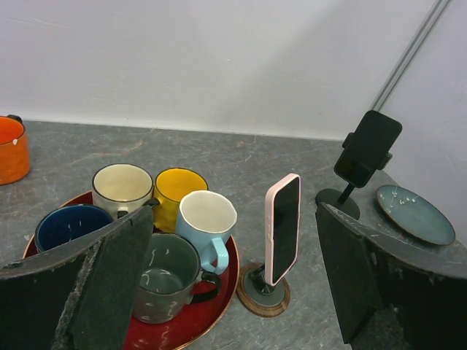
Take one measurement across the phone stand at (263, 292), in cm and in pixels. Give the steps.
Real size ≈ 8.7 cm
Opposite edges: (239, 275), (285, 308)
Apparent size = √((285 − 239)² + (308 − 275)²) = 57 px
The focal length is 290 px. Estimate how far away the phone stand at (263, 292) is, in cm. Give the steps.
Depth = focal length × real size / apparent size = 290 × 8.7 / 57 = 44.3 cm
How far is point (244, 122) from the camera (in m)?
0.868
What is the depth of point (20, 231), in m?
0.422
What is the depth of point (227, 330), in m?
0.398
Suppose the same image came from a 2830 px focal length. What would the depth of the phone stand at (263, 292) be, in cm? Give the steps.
Depth = focal length × real size / apparent size = 2830 × 8.7 / 57 = 431.9 cm
